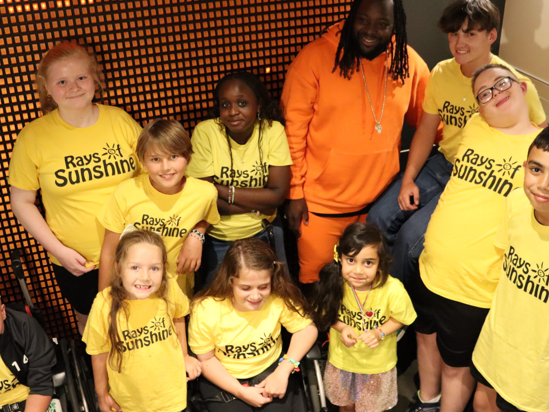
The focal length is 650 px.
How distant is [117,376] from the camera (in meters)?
2.95

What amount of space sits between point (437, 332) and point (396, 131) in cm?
106

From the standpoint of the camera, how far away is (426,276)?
3085 millimetres

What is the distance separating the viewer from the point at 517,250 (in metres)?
2.59

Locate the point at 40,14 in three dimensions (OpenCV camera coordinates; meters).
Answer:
(-1.16, -0.94, 3.22)

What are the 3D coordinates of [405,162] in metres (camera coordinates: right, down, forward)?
(0.83, -0.27, 4.12)

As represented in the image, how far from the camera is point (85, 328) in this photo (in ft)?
9.40

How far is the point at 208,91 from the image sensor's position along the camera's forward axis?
366 centimetres

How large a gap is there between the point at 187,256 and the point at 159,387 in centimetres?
61

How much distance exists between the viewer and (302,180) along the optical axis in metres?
3.53

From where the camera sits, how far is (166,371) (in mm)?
2939

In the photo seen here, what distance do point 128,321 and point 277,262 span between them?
2.34ft

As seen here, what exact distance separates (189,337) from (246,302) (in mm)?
321

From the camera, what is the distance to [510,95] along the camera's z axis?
271 centimetres

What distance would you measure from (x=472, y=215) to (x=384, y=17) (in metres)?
1.03

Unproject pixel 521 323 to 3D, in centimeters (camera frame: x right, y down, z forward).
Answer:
(98, 47, 262)

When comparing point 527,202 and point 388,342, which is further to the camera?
point 388,342

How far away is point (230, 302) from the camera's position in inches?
120

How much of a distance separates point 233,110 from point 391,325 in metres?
1.27

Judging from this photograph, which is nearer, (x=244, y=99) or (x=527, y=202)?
(x=527, y=202)

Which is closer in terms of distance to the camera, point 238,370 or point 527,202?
point 527,202
